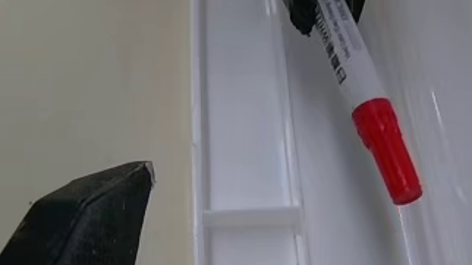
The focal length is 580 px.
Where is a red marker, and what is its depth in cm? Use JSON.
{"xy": [336, 28], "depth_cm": 19.4}
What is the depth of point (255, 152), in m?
0.239
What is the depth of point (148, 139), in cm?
23.6
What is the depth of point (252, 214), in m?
0.225
